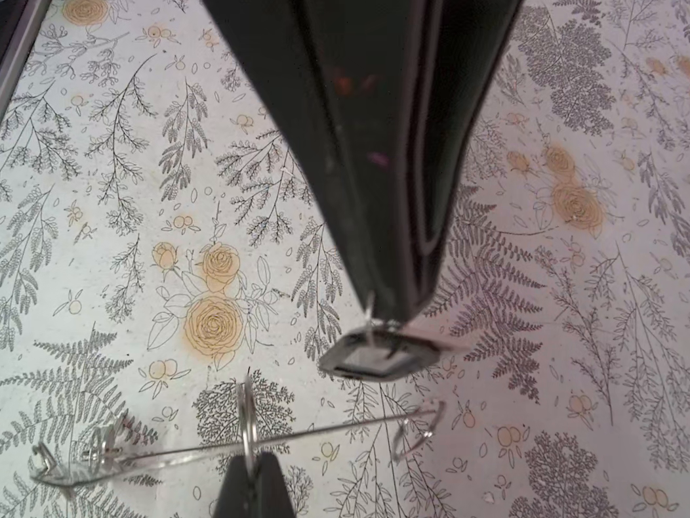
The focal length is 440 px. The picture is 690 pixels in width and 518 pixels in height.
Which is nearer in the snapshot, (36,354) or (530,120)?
(36,354)

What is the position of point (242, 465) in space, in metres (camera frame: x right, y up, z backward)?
(-0.022, -0.040, -0.090)

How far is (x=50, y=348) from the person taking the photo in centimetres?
24.7

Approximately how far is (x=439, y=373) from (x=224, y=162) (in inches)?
8.24

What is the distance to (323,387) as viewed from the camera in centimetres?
29.3

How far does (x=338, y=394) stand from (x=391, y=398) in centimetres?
3.5

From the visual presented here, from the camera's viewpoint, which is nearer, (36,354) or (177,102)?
(36,354)

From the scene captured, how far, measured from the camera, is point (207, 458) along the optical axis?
0.257m

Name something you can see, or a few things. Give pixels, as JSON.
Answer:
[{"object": "oval tag", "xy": [378, 357]}]

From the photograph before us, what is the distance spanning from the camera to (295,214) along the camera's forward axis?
13.06 inches

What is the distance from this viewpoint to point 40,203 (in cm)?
27.3

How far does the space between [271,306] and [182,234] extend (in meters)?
0.080

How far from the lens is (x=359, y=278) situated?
0.290ft

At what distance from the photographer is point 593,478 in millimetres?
328

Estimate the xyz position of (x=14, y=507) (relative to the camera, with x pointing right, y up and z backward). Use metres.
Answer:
(-0.180, -0.128, -0.216)

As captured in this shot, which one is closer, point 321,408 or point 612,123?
point 321,408

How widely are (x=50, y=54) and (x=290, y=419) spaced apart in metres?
0.327

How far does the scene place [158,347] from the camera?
0.268m
